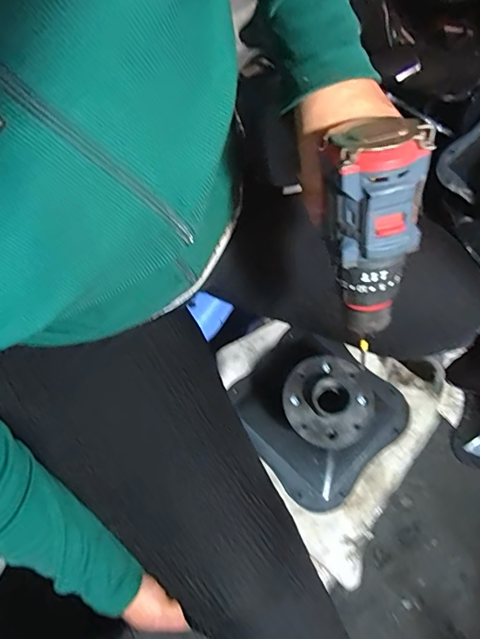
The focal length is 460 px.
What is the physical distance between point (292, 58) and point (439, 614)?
2.650ft

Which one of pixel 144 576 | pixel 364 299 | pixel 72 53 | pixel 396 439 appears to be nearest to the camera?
pixel 72 53

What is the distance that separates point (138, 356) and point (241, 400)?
15.7 centimetres

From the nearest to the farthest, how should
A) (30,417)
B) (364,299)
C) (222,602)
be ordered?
(364,299), (222,602), (30,417)

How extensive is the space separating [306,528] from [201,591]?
0.165 meters

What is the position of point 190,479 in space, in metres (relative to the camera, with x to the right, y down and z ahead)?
(-0.045, 0.147, 0.408)

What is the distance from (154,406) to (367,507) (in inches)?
11.17

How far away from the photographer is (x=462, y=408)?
0.810m

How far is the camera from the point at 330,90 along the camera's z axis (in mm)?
312

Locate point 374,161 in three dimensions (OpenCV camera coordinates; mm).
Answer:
(78, -90, 273)

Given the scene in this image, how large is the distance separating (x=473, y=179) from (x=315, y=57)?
1.977ft

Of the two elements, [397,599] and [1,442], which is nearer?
[1,442]

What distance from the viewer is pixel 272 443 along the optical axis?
1.735ft

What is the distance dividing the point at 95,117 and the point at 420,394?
1.603 feet

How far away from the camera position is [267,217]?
19.83 inches

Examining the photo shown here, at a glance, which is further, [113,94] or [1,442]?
[1,442]

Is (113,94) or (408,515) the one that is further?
(408,515)

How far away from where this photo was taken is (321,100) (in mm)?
315

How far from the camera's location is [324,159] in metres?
0.304

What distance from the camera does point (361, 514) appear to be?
0.516 m

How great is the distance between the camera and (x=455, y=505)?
0.759 metres

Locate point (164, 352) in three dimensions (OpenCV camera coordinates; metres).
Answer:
(-0.077, 0.036, 0.466)

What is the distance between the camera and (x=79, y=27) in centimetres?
20.4
